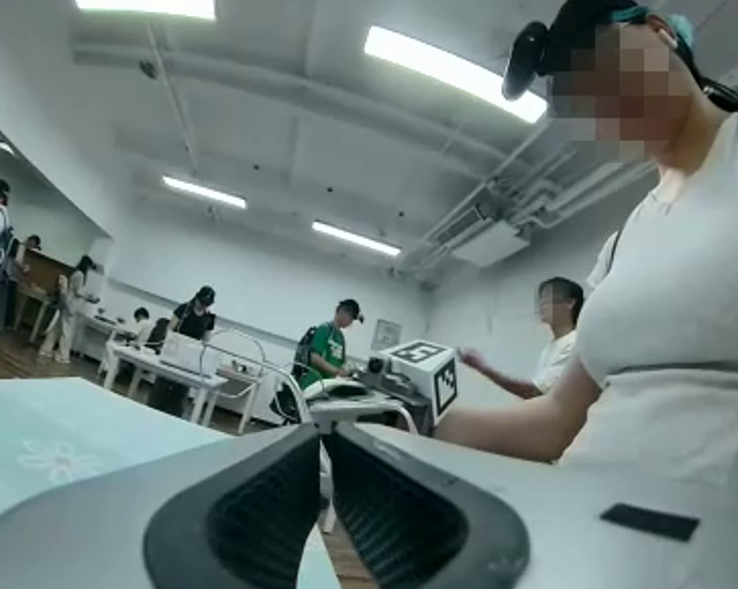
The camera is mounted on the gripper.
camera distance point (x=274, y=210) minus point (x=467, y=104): 6.8 ft
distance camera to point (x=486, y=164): 9.9 ft
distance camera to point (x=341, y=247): 16.4 ft
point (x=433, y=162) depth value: 9.7 ft
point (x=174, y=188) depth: 13.7 ft
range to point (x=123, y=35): 6.1 ft
